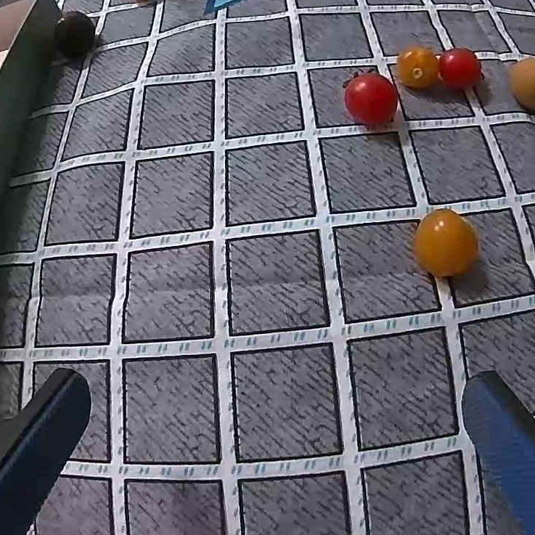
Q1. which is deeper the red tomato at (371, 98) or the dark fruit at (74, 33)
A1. the dark fruit

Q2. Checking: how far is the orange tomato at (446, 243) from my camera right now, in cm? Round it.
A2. 14 centimeters

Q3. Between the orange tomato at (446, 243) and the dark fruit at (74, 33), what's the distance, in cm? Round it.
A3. 22 centimeters

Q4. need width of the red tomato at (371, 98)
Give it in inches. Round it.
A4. 1 inch

